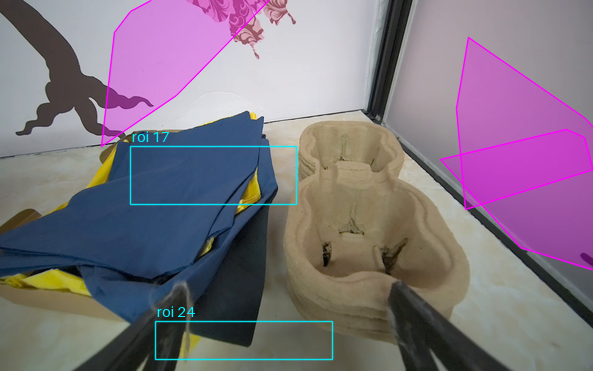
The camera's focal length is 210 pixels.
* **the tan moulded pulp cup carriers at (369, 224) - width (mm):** 106
